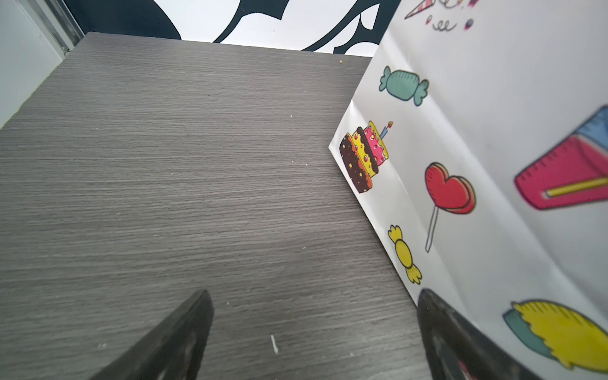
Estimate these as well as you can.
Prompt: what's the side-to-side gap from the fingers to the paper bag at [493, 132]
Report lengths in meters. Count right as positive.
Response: +0.073

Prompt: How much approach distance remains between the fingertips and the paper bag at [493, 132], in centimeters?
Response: 2.2

